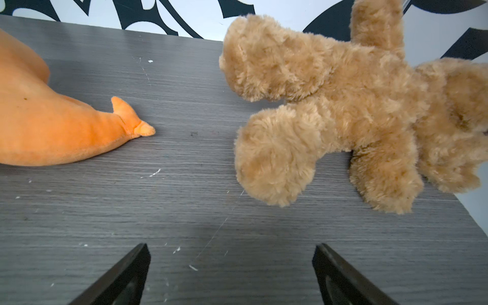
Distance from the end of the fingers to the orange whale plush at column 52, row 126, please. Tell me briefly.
approx 16.6 cm
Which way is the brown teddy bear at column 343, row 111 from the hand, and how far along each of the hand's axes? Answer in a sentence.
That's 9.5 cm to the right, 5.2 cm up and 9.0 cm forward.
